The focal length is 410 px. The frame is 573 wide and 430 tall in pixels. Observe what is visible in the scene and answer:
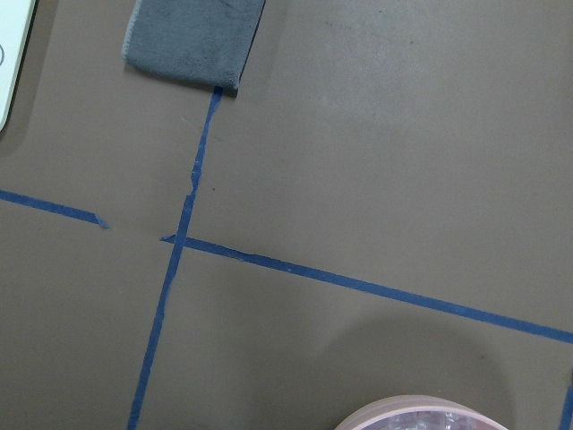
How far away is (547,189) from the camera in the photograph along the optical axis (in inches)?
15.66

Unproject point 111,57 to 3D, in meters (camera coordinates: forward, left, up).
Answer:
(0.422, 0.179, 0.159)

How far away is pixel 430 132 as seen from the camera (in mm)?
405

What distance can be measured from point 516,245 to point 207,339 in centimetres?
31.4

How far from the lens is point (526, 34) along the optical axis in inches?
15.84

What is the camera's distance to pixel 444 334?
398mm

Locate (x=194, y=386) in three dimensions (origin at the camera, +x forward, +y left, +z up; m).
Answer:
(0.409, 0.092, -0.171)

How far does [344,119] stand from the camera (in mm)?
409

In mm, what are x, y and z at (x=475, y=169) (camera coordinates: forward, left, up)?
(402, -183, 43)

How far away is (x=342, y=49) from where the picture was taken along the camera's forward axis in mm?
410

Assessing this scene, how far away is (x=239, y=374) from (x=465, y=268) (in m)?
0.24

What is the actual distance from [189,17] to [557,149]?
0.38 m

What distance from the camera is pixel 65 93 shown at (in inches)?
16.64

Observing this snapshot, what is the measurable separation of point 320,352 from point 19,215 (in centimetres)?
33.5

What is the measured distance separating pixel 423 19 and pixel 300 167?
0.624 feet

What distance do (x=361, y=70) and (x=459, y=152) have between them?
126mm

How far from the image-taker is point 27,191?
1.385 ft

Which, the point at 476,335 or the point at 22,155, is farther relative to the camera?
the point at 22,155

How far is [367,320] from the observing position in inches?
15.83
